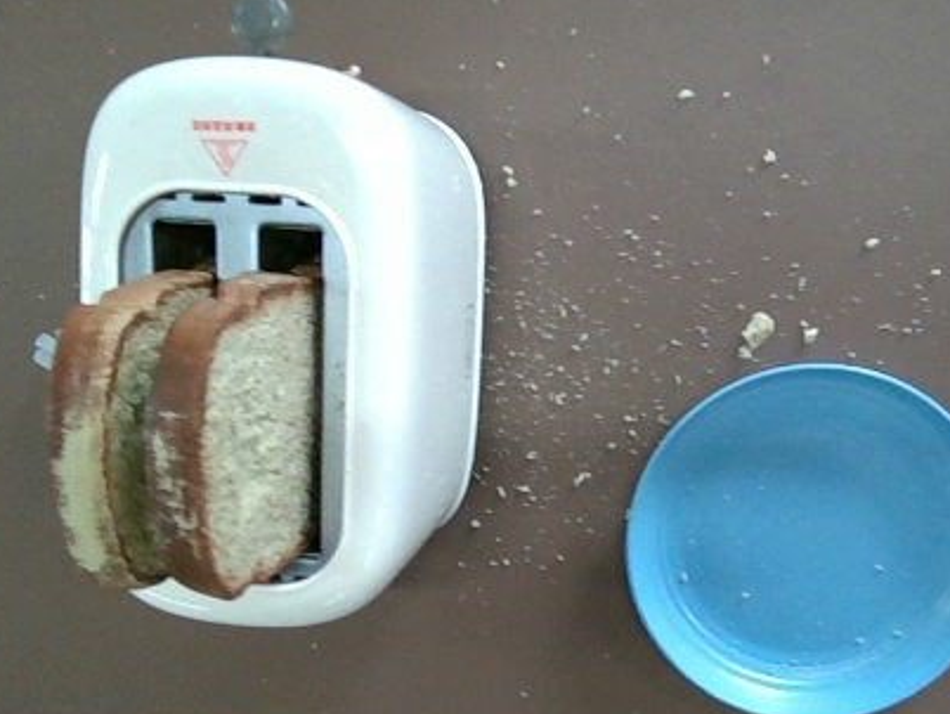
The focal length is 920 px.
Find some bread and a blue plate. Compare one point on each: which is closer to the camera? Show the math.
Bread: pixel (112, 336), depth ~ 28.2 cm
Blue plate: pixel (816, 535), depth ~ 50.2 cm
Comparison: 28.2 < 50.2
Closer to the camera: bread
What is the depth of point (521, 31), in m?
0.474
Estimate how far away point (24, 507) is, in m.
0.534
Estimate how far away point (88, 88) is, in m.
0.492
